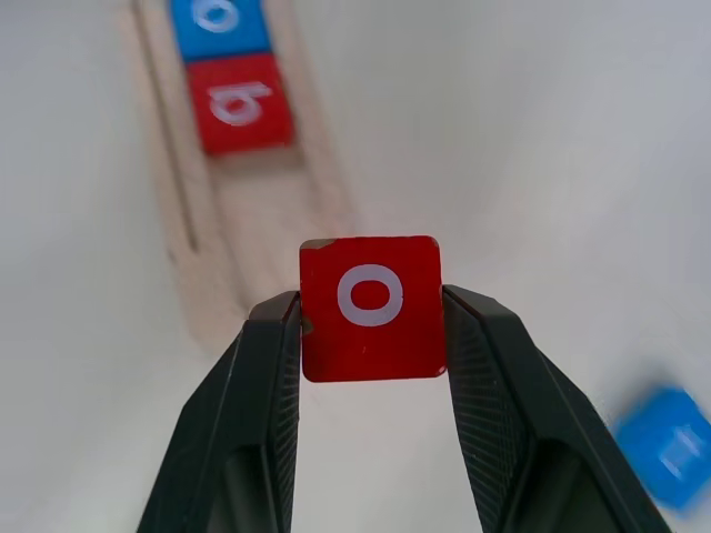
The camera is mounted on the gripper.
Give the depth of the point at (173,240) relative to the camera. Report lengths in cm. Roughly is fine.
15
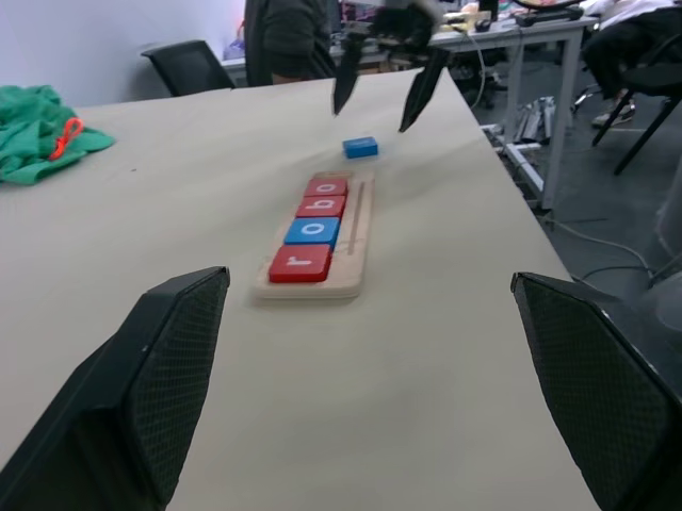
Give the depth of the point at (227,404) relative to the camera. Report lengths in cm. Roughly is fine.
14
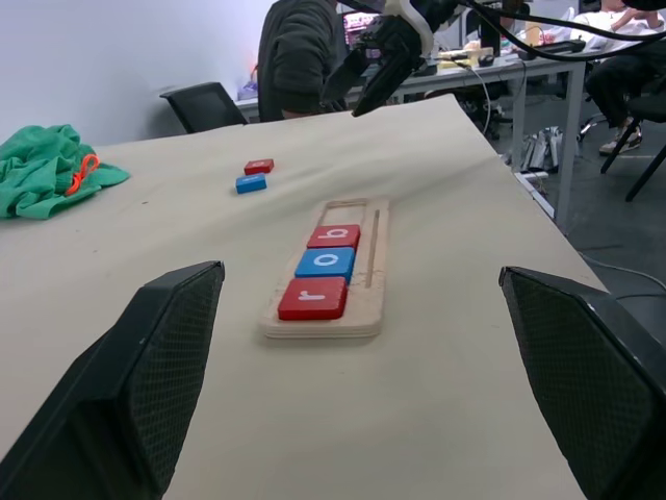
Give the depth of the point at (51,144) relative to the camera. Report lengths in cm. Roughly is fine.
52
